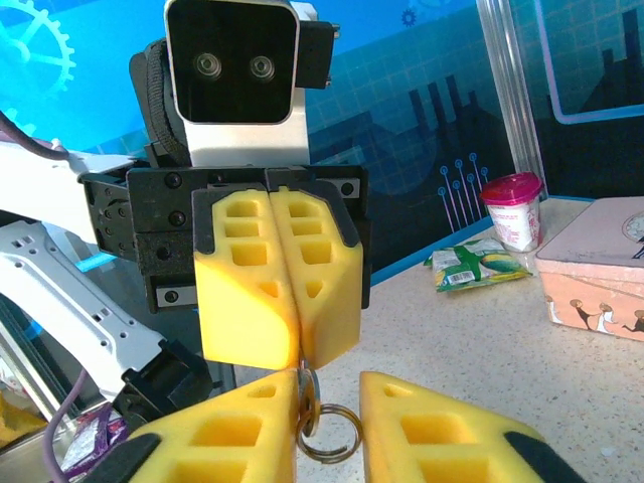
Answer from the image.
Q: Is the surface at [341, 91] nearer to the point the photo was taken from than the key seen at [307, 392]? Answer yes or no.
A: No.
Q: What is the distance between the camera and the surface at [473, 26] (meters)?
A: Roughly 0.770 m from the viewpoint.
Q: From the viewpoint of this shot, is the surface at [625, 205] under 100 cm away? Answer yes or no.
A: Yes.
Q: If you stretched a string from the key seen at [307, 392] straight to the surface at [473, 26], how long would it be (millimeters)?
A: Straight line: 876 mm.
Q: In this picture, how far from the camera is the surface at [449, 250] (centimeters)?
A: 67.0 cm.
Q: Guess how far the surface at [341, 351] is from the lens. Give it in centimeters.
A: 11.3 cm or so.
